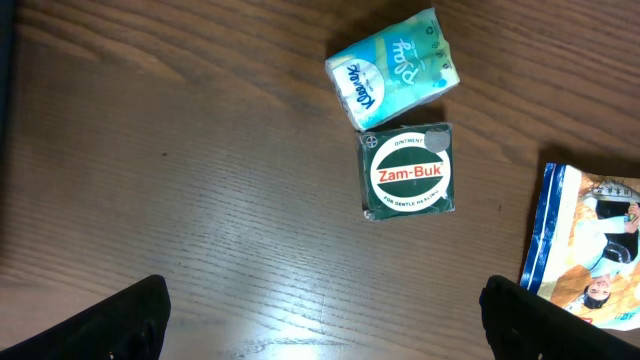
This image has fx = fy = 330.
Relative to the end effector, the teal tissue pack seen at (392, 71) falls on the right.
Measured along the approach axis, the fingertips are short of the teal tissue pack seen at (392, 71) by 0.14 m.
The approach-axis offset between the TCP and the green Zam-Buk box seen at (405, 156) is 0.14 m.
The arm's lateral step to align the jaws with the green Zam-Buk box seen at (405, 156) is 0.06 m to the right.
